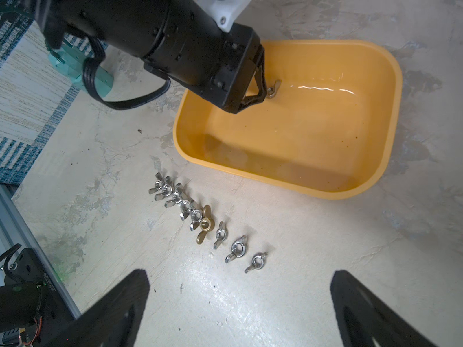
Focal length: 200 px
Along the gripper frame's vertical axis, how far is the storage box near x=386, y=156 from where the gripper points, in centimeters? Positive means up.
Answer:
2.1
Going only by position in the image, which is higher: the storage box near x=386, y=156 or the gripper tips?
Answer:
the storage box near x=386, y=156
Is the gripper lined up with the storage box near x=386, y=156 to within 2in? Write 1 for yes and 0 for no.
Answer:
0
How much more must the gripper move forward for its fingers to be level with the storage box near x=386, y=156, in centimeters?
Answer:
10.2
